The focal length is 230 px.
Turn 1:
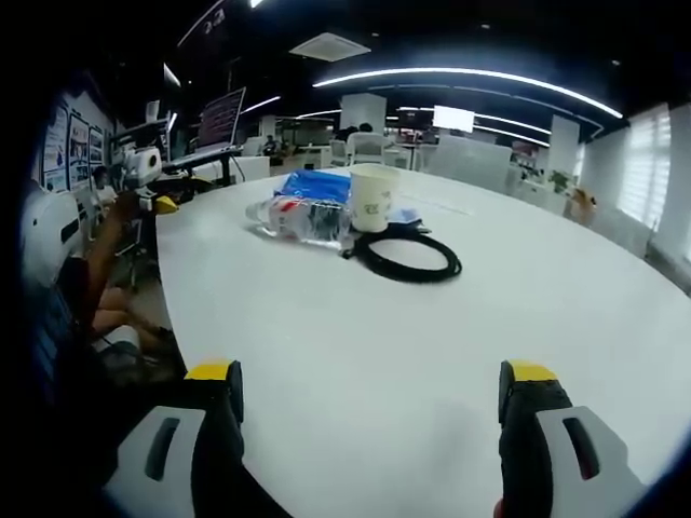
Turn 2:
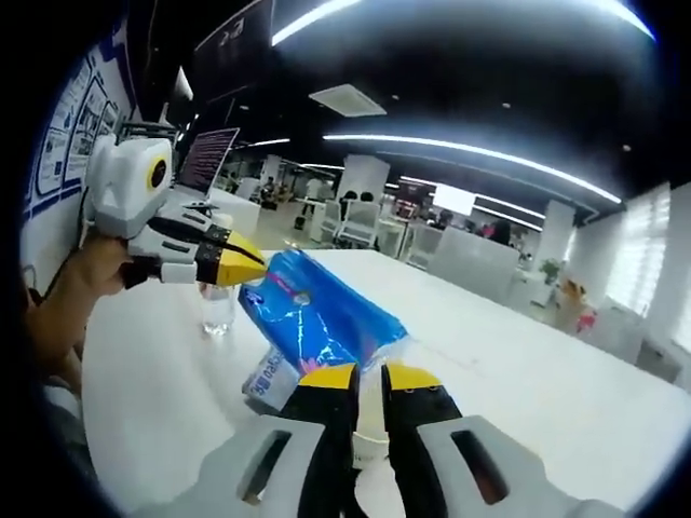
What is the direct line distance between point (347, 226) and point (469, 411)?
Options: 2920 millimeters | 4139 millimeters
2920 millimeters

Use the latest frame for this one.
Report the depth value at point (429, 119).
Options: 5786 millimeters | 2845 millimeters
2845 millimeters

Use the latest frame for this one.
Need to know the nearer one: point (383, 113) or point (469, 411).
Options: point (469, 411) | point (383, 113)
point (469, 411)

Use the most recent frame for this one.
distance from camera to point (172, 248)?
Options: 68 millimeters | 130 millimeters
130 millimeters

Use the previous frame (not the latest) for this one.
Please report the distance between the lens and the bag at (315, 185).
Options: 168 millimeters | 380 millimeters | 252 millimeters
380 millimeters

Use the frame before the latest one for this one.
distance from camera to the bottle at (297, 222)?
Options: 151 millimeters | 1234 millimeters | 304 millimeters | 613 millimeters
304 millimeters

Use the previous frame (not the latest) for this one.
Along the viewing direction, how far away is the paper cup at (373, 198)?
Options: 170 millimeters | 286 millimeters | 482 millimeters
286 millimeters

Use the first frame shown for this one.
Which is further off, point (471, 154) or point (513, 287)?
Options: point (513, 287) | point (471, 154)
point (471, 154)

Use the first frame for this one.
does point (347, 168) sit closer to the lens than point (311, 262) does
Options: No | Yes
No

